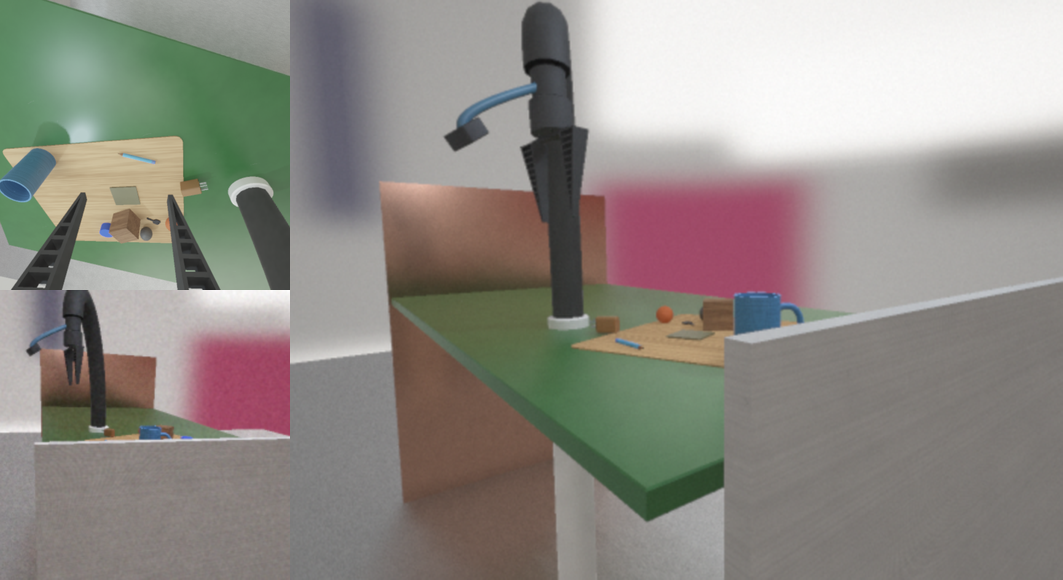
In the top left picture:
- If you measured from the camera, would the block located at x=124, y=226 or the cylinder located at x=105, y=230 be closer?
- the block
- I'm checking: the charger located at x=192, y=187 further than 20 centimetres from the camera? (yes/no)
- yes
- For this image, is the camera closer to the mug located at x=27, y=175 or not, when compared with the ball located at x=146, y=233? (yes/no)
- yes
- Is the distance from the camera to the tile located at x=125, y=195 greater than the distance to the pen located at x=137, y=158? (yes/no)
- yes
